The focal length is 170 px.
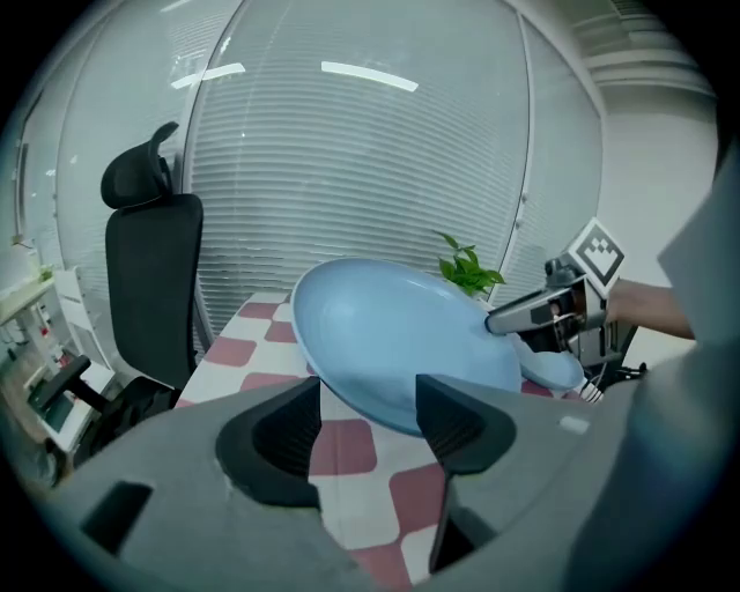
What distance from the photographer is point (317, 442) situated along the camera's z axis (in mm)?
155

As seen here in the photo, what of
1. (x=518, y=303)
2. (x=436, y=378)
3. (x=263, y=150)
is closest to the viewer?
(x=436, y=378)

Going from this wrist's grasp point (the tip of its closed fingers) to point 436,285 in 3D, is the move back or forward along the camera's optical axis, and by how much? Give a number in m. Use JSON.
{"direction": "forward", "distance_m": 0.102}

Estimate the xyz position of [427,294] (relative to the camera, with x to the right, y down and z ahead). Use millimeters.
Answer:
(70, 2, 207)

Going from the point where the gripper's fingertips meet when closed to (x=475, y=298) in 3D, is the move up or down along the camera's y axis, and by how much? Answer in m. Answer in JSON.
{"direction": "up", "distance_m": 0.037}

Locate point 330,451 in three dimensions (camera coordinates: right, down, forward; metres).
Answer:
(-0.043, 0.172, 0.148)

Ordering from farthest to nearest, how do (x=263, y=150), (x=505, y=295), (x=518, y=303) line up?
(x=505, y=295) > (x=263, y=150) > (x=518, y=303)

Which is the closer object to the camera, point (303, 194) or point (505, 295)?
point (303, 194)

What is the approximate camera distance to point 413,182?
1.429ft

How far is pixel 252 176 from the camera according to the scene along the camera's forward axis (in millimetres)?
344

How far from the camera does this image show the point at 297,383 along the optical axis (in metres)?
0.08

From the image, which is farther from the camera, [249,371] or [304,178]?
[304,178]

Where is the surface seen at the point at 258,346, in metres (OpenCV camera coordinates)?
(-0.196, 0.094, 0.270)

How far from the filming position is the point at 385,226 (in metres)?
0.48

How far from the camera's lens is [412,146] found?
1.275ft

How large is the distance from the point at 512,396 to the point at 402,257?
50.3cm

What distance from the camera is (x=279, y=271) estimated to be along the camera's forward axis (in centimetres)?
46.8

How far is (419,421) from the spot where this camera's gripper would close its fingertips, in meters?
0.04

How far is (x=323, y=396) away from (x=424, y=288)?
0.645 ft

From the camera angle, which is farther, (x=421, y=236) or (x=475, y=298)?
(x=421, y=236)

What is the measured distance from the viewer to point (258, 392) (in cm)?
6.1

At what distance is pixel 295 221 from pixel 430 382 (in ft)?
1.55

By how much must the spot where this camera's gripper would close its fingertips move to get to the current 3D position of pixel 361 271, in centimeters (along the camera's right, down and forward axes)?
(-1.7, -7.6, 7.2)

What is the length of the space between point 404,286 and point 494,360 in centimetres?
12.4

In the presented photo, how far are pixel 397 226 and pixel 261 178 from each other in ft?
1.27

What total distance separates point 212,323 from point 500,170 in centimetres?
114.4

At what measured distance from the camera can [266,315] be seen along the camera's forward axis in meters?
0.35
